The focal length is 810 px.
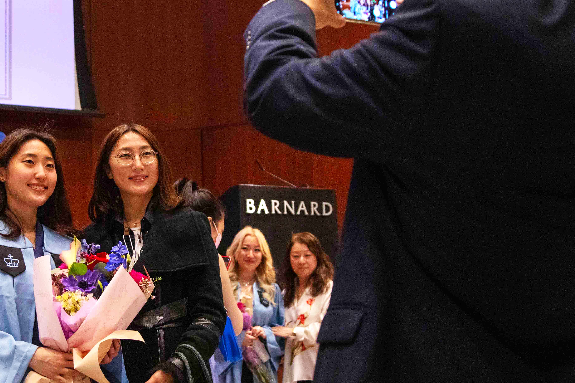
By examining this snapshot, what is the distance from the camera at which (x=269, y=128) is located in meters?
0.95

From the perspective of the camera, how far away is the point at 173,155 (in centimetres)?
847

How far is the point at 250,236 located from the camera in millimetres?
5510

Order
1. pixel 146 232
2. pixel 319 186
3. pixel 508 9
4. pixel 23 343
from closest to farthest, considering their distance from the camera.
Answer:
pixel 508 9 → pixel 23 343 → pixel 146 232 → pixel 319 186

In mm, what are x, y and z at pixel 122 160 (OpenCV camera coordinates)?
(-567, -106, 2745)

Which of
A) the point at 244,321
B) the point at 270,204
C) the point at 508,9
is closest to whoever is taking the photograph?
the point at 508,9

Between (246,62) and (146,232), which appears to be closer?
(246,62)

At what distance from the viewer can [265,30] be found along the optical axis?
1011 mm

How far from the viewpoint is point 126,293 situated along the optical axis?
216 cm

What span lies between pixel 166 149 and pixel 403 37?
767 centimetres

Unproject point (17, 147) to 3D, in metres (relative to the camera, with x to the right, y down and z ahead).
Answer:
(-0.90, -0.15, 2.64)

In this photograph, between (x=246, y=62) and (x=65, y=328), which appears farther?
(x=65, y=328)

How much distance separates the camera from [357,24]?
8.65m

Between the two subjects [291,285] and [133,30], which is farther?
[133,30]

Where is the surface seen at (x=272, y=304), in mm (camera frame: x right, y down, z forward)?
(-105, 757, 5443)

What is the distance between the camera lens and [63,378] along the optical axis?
2.26 metres

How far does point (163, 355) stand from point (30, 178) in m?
0.72

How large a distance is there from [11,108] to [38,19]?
92 cm

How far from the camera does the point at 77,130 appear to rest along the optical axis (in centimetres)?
770

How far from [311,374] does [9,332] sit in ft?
11.0

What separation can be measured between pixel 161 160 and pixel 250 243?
2.69 m

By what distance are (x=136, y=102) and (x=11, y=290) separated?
6.14 metres

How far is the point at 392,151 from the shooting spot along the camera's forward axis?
35.6 inches
